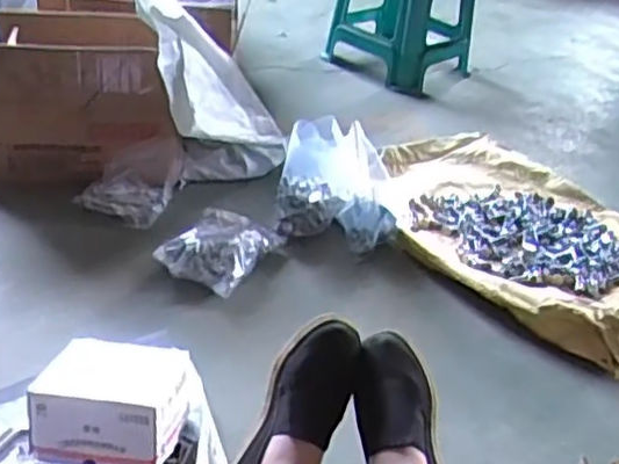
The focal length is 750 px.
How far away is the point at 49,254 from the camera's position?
1265 millimetres

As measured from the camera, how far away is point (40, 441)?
0.839 metres

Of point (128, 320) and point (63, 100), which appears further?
point (63, 100)

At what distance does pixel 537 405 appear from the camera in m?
1.066

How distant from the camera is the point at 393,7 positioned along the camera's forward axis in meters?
2.122

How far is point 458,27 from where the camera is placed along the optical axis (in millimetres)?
2144

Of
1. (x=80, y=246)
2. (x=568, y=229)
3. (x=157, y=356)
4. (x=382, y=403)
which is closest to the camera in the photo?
(x=382, y=403)

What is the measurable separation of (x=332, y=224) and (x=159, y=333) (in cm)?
39.4

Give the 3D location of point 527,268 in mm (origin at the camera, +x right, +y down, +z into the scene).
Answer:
(387, 65, 1320)

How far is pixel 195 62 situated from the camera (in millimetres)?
1355

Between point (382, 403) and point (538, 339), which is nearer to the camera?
point (382, 403)

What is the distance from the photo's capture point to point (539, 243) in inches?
54.81

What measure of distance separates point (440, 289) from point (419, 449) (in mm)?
516

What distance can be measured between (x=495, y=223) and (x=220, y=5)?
75.8 centimetres

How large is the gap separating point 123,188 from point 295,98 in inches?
26.40

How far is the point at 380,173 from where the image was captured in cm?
137.9

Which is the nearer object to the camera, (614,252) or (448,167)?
(614,252)

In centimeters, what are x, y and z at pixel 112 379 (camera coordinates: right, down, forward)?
(-22.7, 17.1, 87.7)

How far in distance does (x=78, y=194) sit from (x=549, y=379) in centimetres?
87.6

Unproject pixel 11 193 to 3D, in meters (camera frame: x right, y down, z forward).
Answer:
(-0.538, -0.070, 1.381)

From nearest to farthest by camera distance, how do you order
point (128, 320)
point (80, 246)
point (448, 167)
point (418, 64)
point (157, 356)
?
1. point (157, 356)
2. point (128, 320)
3. point (80, 246)
4. point (448, 167)
5. point (418, 64)

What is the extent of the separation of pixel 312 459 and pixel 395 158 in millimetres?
976

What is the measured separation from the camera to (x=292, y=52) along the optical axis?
7.313ft
